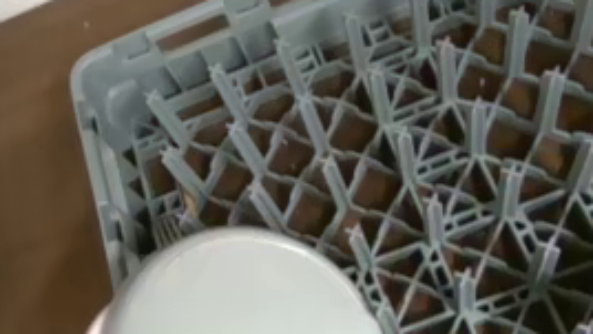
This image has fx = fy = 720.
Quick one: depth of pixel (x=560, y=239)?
52.2 cm
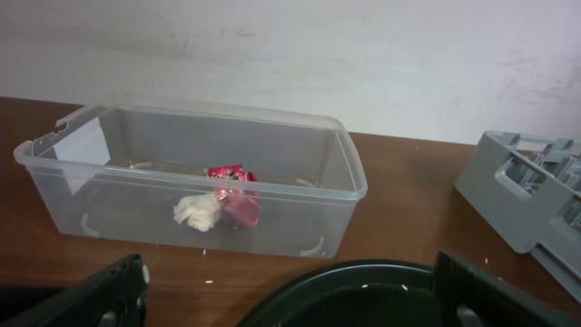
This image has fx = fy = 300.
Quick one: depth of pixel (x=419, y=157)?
58.5 cm
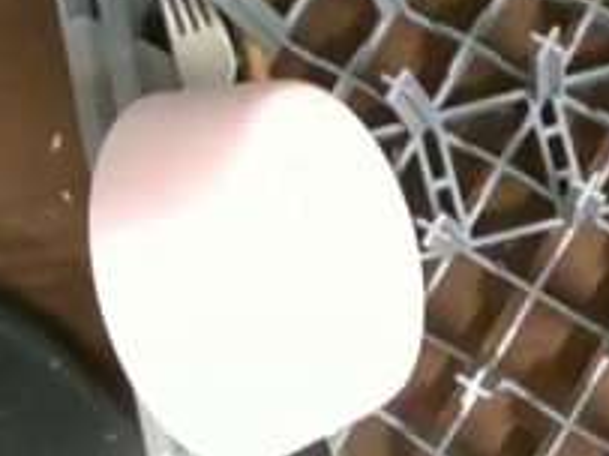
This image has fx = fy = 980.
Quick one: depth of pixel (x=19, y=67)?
47.4 cm
